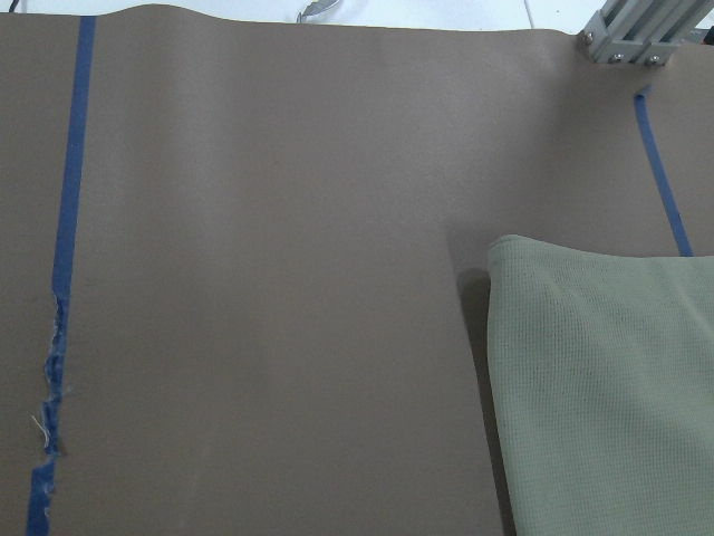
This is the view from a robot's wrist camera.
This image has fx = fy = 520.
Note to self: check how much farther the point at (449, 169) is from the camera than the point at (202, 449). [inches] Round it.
~3 in.
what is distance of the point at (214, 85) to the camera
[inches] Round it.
~14 in.
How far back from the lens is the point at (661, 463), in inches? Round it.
~12 in.
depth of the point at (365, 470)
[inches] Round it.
~11 in.
